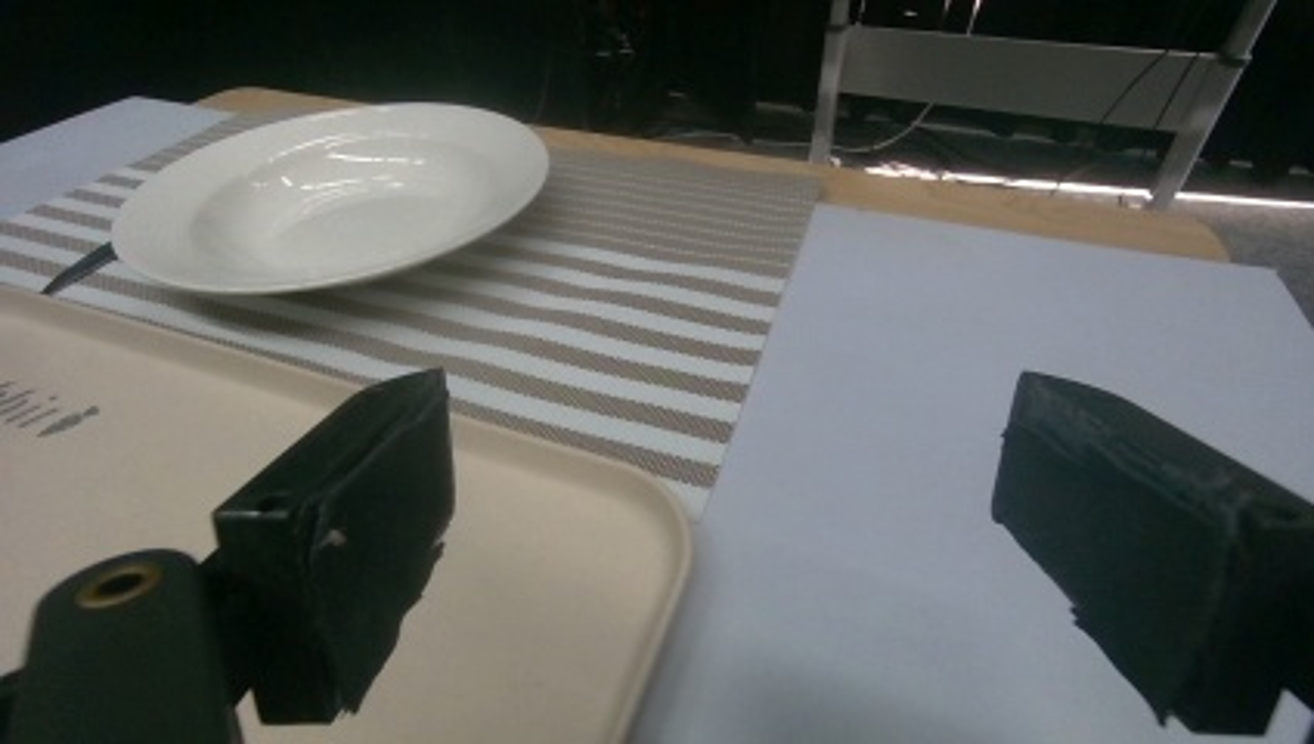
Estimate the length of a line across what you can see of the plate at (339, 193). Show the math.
Physical size: about 20.6 cm
Edges: (112, 235), (546, 163)
Apparent size = sqrt((546 - 112)^2 + (235 - 163)^2) = 440 px
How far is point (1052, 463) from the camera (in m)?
0.081
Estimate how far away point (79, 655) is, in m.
0.051
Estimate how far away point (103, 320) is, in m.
0.300
